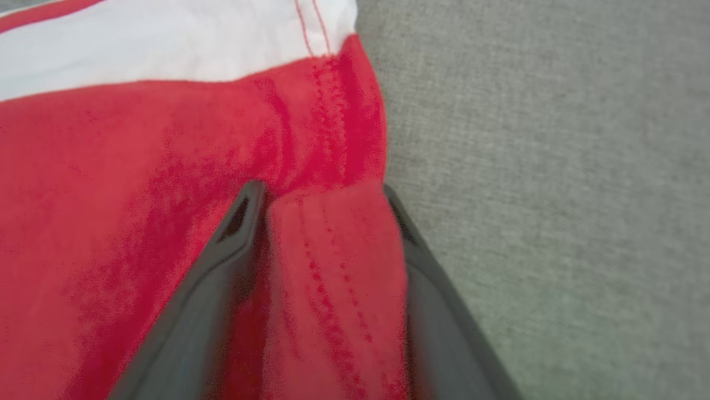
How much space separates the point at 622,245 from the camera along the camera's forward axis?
9.8cm

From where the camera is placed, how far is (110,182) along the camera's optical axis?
0.09m

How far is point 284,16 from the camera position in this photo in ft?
0.35

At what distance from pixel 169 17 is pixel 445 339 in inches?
4.75

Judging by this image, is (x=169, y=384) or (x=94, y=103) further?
(x=94, y=103)

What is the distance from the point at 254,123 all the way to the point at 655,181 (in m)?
0.11

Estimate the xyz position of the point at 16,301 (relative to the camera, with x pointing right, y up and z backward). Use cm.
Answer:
(-8.4, -2.6, -8.2)

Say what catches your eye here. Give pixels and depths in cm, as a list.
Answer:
- grey bench [590, 132]: 10.6 cm

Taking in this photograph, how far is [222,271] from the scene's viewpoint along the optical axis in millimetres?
75

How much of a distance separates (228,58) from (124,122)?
1.40 inches

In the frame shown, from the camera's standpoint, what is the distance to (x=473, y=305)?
0.303 ft

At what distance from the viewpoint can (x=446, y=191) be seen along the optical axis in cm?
9.9

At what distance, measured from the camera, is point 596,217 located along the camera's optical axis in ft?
0.33

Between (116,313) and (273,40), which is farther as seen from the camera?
(273,40)

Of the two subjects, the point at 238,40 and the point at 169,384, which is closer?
the point at 169,384

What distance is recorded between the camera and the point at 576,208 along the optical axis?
0.328 ft

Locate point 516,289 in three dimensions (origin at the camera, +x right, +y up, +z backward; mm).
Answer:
(39, -22, -94)
